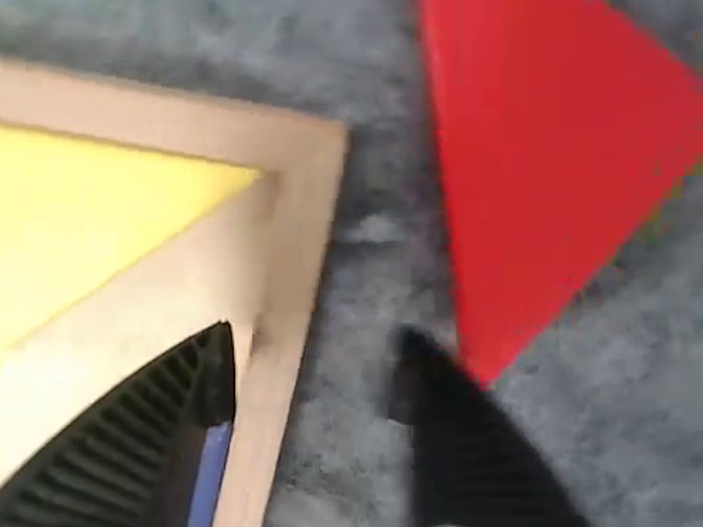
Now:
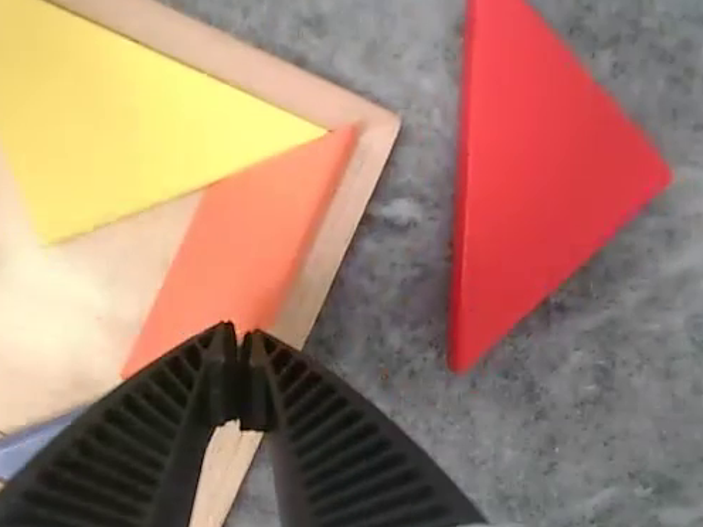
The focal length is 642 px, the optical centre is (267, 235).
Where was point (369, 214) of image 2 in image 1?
[337, 242]
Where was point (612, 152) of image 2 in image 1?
[645, 103]
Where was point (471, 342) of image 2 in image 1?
[482, 364]
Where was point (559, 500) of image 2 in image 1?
[613, 481]
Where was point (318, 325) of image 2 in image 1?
[305, 364]
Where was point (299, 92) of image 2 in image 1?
[205, 129]
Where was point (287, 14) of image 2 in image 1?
[166, 13]
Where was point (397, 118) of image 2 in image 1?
[339, 128]
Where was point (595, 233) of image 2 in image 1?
[629, 211]
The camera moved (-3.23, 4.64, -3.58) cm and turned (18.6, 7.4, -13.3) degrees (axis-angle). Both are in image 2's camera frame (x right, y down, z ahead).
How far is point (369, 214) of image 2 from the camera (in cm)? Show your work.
Match in image 1: (337, 242)
Lens distortion: small
With the camera's turn undone = (337, 242) rotated by (-18.6, -7.4, 13.3) degrees = (227, 464)
Shift in y = 464 - 214 = 250 px
Pixels from centre = 464 - 235 = 229 px
Depth = (focal length * move down - pixels from centre * move ahead) / shift = (642 * 4.64 - 229 * (-3.58)) / 250 = (2978.88 - (-819.82)) / 250 = 3798.7 / 250 = 15.2 cm
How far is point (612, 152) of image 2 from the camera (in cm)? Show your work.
Match in image 1: (645, 103)
Lens distortion: small
With the camera's turn undone = (645, 103) rotated by (-18.6, -7.4, 13.3) degrees = (538, 390)
Shift in y = 390 - 152 = 238 px
Pixels from centre = 390 - 235 = 155 px
Depth = (focal length * move down - pixels from centre * move ahead) / shift = (642 * 4.64 - 155 * (-3.58)) / 238 = (2978.88 - (-554.9)) / 238 = 3533.78 / 238 = 14.8 cm
